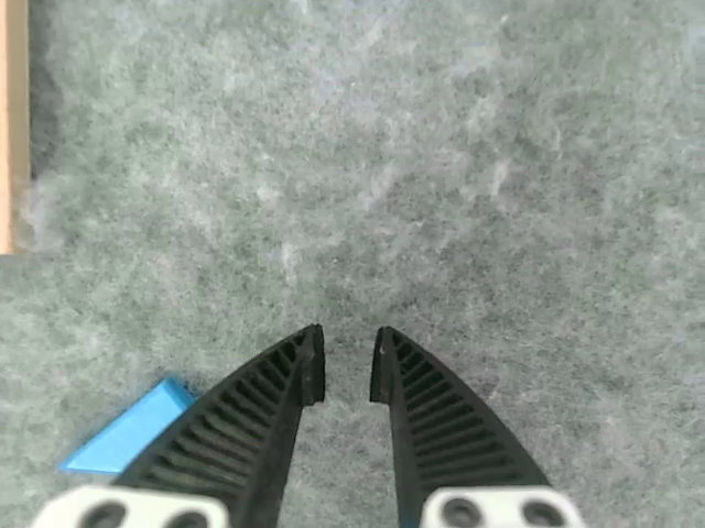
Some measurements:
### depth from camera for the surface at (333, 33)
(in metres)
The camera is 0.128 m from the surface at (333, 33).

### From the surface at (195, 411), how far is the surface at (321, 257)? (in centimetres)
Looks like 5.2 cm.

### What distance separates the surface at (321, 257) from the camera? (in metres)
That's 0.133 m.

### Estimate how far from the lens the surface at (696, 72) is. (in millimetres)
About 136 mm.

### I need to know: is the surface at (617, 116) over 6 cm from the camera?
Yes

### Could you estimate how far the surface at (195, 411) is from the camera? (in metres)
0.096 m.

